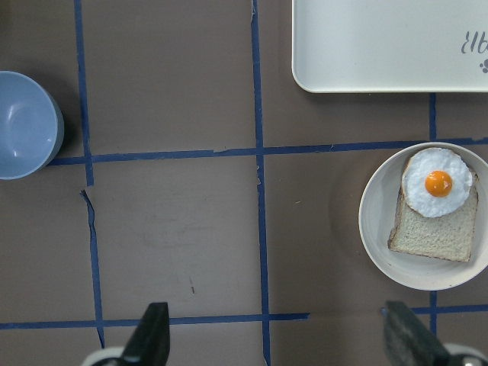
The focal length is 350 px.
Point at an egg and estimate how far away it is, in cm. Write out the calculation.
Position in the image: (436, 178)
Endpoints: (417, 211), (454, 153)
Span in pixels = sqrt((454 - 417)^2 + (211 - 153)^2) = 69 px
True span: about 9.0 cm
Depth = focal length * true span / span in pixels = 350 * 9.0 / 69 = 45.7 cm
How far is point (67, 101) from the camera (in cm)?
48.7
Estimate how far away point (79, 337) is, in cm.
51.2
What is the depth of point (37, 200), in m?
0.497
